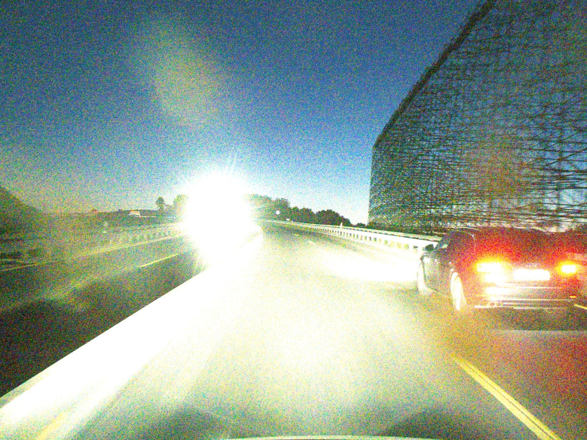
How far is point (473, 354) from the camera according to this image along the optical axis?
6.86 metres

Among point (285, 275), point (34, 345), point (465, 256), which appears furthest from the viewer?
point (285, 275)

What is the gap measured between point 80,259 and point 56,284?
26.9ft

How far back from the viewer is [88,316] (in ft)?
30.2

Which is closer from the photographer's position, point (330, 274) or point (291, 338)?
point (291, 338)

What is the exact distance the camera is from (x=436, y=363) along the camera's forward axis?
6.38m

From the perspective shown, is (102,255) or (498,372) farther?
(102,255)

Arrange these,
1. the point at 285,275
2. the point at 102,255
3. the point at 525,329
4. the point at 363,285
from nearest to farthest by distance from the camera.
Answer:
the point at 525,329
the point at 363,285
the point at 285,275
the point at 102,255

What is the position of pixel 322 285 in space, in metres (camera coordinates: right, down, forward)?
(0.68, 1.45, 13.69)

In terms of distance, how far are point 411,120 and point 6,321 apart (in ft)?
201

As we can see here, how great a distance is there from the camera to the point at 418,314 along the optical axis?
968 centimetres

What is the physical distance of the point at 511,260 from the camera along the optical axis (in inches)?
317

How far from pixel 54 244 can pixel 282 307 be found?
14.0 metres

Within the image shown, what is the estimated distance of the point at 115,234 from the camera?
2918cm

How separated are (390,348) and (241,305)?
3993 mm

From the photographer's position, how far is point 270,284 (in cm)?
1381

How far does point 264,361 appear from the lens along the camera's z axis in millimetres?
6351

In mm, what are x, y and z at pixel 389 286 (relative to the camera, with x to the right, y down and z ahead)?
(2249, 1471, 13764)

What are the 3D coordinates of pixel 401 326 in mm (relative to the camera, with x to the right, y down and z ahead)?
(1571, 1471, 8573)

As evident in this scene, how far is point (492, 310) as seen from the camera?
8290 millimetres

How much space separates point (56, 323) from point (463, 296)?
6233mm

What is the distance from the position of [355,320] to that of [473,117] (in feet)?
135

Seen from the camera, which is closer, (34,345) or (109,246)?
(34,345)
